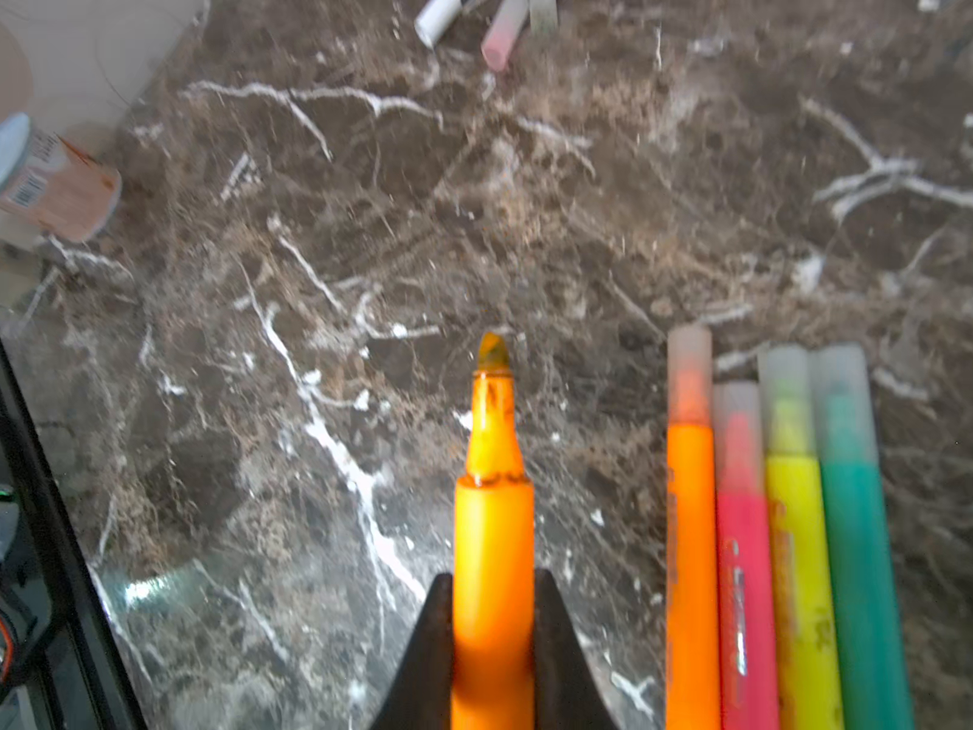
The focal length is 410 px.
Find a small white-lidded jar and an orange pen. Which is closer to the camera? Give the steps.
Small white-lidded jar: pixel (46, 184), depth ≈ 32.8 cm
Orange pen: pixel (493, 482), depth ≈ 7.4 cm
Comparison: 7.4 < 32.8
Closer: orange pen
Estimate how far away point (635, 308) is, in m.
0.178
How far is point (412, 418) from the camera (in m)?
0.201
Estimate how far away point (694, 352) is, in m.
0.154
